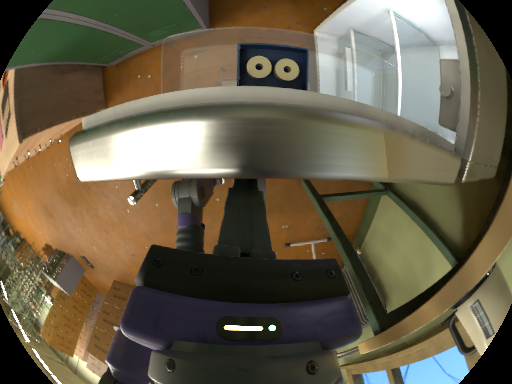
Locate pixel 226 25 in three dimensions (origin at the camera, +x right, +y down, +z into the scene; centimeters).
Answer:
(-14.2, -80.1, 51.7)

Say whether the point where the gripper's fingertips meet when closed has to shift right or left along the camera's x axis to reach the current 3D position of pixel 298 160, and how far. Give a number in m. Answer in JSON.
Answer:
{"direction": "right", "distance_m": 0.037}

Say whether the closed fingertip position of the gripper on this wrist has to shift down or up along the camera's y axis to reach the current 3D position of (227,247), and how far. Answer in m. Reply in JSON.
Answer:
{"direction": "down", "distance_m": 0.039}

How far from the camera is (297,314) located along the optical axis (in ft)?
0.14

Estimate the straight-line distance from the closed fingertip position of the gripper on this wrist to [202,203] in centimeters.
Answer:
37.5

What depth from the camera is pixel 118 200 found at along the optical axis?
969 millimetres

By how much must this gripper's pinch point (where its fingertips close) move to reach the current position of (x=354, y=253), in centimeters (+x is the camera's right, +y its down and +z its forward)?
(32.9, 21.2, 28.7)

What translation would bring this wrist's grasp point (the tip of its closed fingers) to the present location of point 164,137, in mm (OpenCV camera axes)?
(-46, -20, -78)

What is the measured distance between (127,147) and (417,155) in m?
0.24

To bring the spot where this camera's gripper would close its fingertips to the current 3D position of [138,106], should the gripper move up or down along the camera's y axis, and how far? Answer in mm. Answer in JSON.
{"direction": "up", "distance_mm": 46}

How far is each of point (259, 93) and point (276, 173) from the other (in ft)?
0.17

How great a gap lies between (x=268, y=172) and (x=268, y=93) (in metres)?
0.05

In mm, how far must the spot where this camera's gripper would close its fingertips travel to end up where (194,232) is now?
343

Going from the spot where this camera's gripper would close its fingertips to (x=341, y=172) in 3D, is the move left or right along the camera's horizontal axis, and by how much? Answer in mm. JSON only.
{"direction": "right", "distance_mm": 71}

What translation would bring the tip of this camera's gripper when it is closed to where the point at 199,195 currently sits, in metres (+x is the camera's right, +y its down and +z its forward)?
(-0.159, 0.024, 0.318)

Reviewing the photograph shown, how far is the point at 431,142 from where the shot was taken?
9.8cm

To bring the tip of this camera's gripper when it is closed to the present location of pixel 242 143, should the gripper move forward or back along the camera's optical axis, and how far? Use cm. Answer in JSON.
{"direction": "back", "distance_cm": 7.2}

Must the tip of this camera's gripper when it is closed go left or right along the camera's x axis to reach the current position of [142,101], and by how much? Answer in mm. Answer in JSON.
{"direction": "left", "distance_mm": 67}

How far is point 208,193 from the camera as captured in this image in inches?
22.95

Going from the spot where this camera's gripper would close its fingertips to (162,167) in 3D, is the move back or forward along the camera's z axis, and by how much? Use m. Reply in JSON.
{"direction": "back", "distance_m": 0.068}
